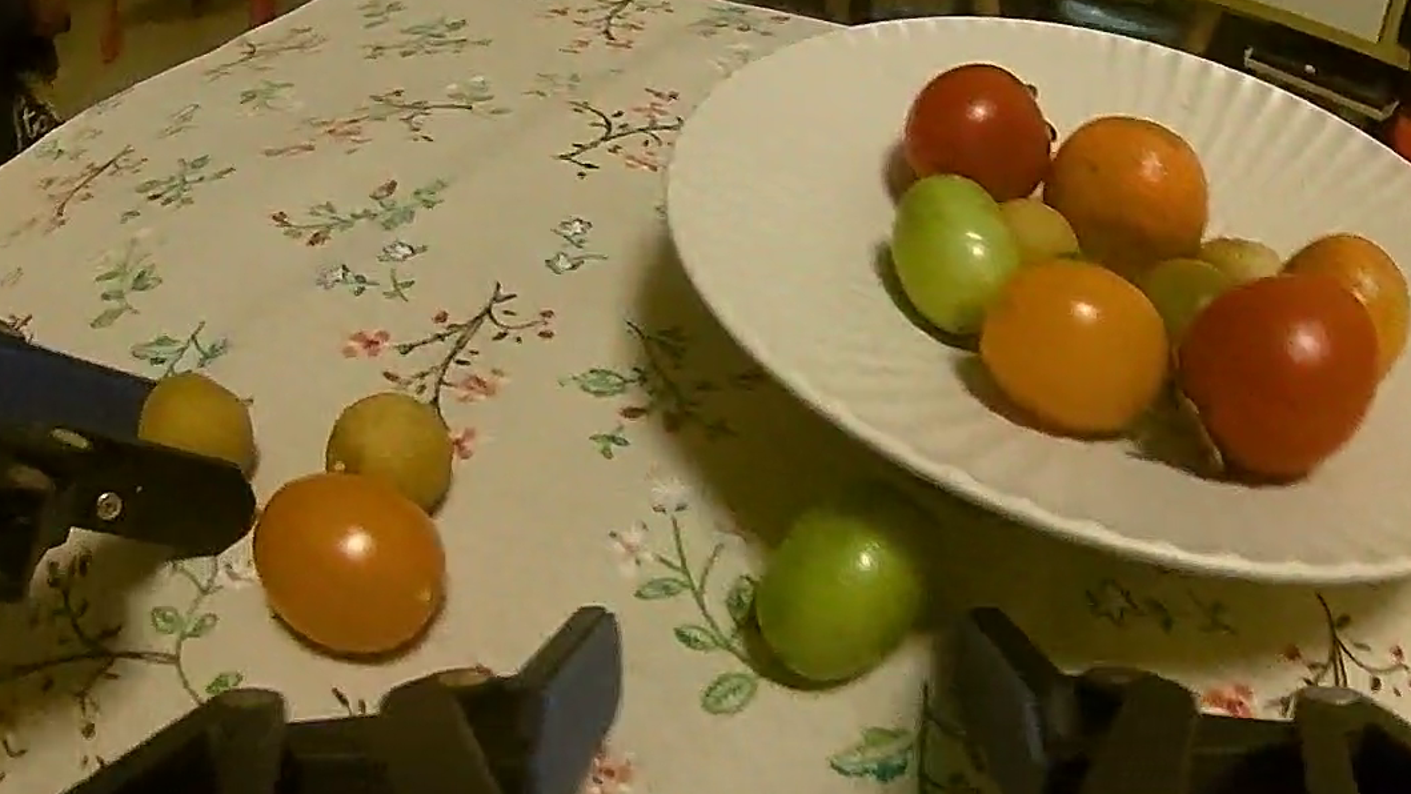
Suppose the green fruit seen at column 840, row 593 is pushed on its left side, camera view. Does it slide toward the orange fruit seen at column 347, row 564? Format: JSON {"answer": "no"}
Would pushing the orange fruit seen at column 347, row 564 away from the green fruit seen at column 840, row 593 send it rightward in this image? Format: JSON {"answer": "no"}
